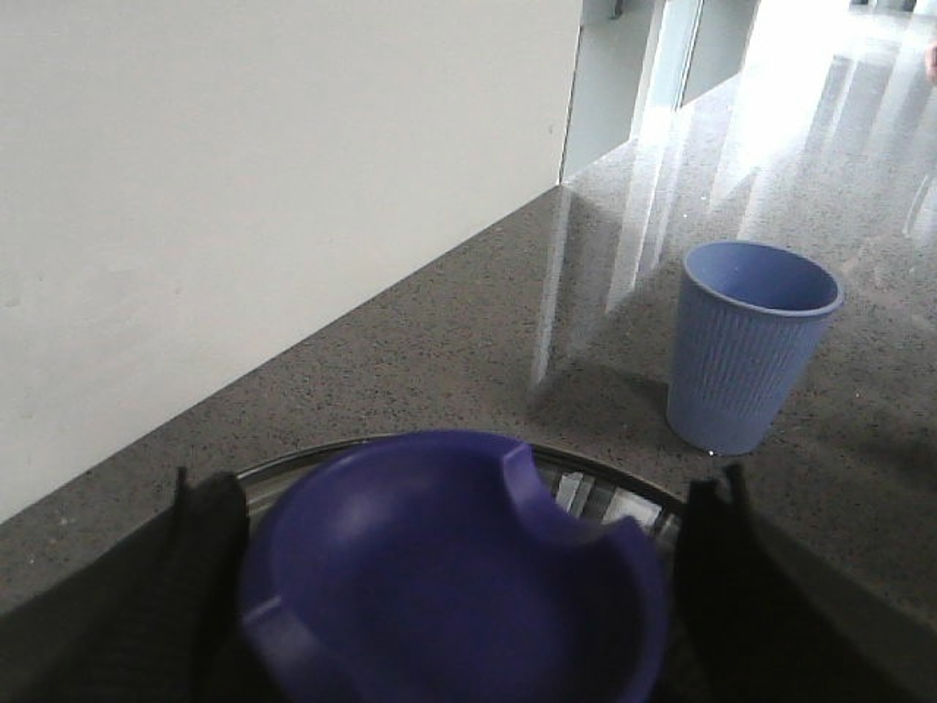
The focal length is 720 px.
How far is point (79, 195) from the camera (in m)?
0.317
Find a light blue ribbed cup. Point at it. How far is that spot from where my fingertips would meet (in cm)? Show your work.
Where the fingertips would meet: at (466, 527), depth ≈ 11.6 cm
Light blue ribbed cup: at (759, 281), depth ≈ 41.7 cm
Ahead = object depth - fingertip depth = 41.7 - 11.6 = 30.1 cm
Right of the fingertips ≈ 16.7 cm
Down from the fingertips ≈ -5.6 cm
Straight-line distance = sqrt(ahead^2 + right^2 + down^2) = sqrt(30.1^2 + 16.7^2 + (-5.6)^2) = 34.9 cm
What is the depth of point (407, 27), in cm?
45.7
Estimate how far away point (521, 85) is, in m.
0.603
